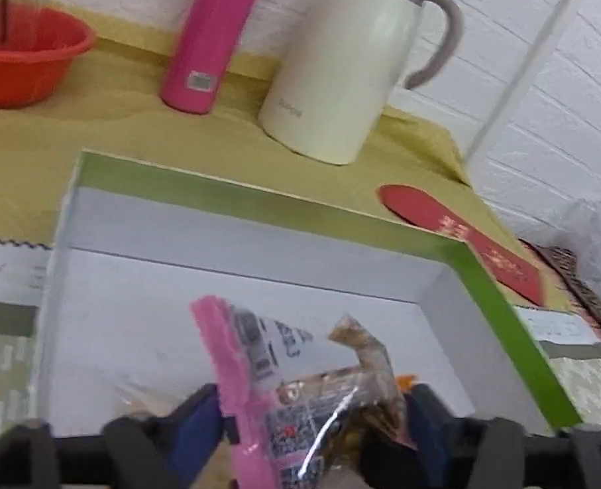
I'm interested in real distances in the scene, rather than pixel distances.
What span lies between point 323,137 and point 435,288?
0.244 metres

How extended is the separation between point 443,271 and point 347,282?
3.13 inches

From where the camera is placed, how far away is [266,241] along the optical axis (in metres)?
0.317

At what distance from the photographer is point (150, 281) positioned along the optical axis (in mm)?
294

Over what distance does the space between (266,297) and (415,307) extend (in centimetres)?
13.2

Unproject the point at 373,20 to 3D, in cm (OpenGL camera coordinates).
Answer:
(7.3, 24.0, -48.5)

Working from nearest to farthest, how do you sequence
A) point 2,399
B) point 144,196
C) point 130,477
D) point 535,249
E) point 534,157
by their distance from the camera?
1. point 130,477
2. point 2,399
3. point 144,196
4. point 534,157
5. point 535,249

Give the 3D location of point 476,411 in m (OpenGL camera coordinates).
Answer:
(0.123, -0.117, -0.318)

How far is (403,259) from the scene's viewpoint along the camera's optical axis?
35.8 cm

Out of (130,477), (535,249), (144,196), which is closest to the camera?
(130,477)

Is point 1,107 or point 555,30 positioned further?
point 555,30

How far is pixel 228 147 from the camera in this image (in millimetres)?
499

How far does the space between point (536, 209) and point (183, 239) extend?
2.737 ft

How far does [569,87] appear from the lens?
74.4 cm

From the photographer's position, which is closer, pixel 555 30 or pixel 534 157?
pixel 555 30

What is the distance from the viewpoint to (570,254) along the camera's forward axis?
3.214 ft

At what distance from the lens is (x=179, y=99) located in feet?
1.686

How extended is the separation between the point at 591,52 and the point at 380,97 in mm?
468

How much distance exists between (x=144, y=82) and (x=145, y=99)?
0.109 feet

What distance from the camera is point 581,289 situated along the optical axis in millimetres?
820

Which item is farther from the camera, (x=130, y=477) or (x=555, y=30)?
(x=555, y=30)

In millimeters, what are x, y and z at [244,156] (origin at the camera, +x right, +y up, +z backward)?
(-58, 90, -497)

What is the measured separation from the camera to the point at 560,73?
0.717m
